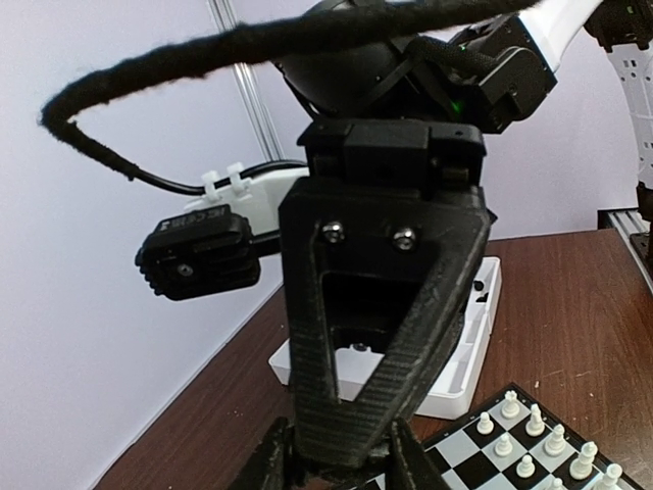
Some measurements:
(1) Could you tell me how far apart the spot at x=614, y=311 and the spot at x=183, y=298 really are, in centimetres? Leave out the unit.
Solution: 48.5
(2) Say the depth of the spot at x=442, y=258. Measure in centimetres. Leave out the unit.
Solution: 9.0
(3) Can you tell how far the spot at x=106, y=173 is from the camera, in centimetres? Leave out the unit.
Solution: 46.6
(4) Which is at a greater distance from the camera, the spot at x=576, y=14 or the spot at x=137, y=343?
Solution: spot at x=137, y=343
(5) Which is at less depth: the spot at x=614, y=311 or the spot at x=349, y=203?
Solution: spot at x=349, y=203
